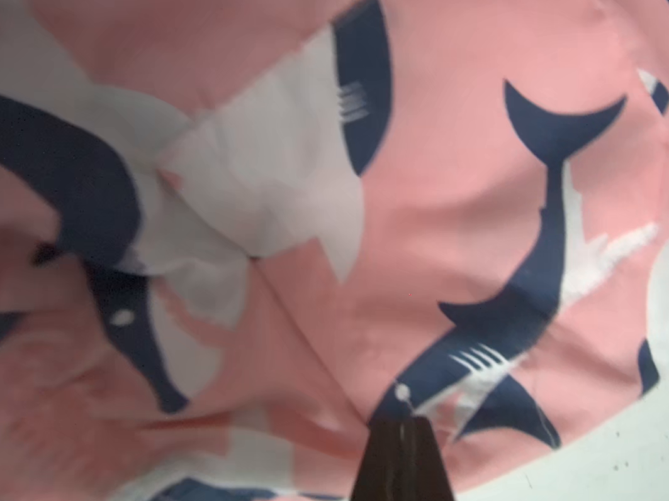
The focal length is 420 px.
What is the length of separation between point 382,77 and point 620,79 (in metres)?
0.077

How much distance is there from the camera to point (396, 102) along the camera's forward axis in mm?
118

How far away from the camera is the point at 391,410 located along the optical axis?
150 mm

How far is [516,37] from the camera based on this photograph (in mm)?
112

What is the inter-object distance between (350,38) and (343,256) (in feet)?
0.201

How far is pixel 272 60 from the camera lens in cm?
11.8

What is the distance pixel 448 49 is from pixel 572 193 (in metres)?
0.061

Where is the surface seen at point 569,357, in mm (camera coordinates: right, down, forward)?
(86, 37, 146)

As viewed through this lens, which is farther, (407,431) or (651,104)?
(651,104)

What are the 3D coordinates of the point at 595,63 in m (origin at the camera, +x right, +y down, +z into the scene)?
(0.081, -0.054, 0.114)

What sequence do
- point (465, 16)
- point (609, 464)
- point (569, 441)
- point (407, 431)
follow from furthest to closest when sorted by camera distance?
point (609, 464) > point (569, 441) > point (465, 16) > point (407, 431)

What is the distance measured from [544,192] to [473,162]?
0.027m

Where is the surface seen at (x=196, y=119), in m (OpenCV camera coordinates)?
(-0.037, -0.035, 0.123)

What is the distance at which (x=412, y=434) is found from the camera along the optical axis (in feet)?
0.289

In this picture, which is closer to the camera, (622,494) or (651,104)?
(651,104)

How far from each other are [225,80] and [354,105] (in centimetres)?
3.6

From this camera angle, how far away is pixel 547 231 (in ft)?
0.432

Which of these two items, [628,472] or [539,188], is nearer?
[539,188]

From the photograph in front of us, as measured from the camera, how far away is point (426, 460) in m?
0.081

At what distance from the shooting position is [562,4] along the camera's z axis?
0.110 m

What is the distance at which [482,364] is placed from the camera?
0.473 ft

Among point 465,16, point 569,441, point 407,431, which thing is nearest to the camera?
point 407,431

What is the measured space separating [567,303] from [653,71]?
79mm
